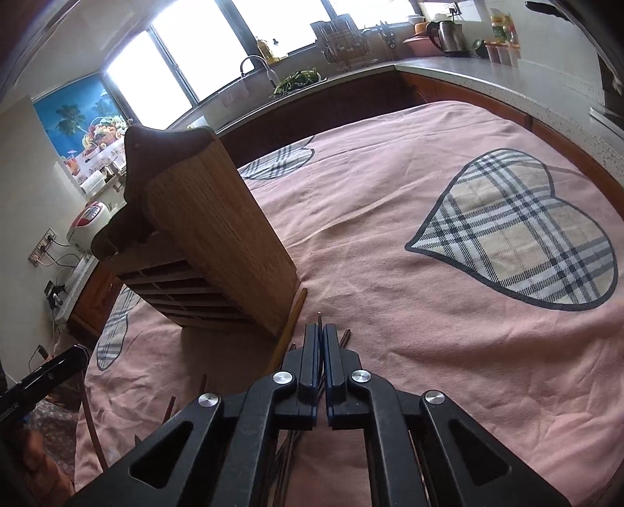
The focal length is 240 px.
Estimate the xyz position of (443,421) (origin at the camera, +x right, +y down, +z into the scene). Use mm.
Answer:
(38, 46, 54)

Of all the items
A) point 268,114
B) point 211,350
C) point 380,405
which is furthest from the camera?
point 268,114

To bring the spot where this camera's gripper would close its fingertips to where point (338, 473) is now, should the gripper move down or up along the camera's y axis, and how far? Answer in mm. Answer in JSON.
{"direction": "down", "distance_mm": 77}

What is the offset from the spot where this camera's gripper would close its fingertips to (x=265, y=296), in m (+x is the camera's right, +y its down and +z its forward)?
(-0.036, -0.017, 0.031)

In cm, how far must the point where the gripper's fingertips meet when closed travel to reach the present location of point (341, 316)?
4.1

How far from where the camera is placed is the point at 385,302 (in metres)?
0.159

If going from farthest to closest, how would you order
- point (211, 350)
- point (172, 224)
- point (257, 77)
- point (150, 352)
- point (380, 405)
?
point (257, 77)
point (150, 352)
point (211, 350)
point (172, 224)
point (380, 405)

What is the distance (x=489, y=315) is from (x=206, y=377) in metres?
0.217

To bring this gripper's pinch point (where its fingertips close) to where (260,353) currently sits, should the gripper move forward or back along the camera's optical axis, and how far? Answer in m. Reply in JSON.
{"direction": "forward", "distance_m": 0.042}

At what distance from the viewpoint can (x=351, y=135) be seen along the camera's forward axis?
38.0 cm

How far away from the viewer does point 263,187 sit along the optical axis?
0.369 meters

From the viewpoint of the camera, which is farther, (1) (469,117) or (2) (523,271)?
(1) (469,117)

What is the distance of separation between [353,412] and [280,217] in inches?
9.69

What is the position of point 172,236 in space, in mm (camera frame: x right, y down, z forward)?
(-68, -15, 98)

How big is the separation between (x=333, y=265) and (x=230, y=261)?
9.4 centimetres

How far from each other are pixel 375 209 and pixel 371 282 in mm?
86

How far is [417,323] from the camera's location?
0.139m

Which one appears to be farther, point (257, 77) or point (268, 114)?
point (257, 77)

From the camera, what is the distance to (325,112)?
102.7 centimetres

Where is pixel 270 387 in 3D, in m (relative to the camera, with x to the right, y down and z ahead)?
(-0.016, 0.040, 0.073)

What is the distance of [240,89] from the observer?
1.313 meters

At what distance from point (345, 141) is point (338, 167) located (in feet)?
0.320

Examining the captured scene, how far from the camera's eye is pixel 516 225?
14.1 centimetres

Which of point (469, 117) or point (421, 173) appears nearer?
point (421, 173)

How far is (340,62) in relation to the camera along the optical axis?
1.067 meters

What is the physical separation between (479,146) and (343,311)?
26.4 cm

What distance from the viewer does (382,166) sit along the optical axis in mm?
269
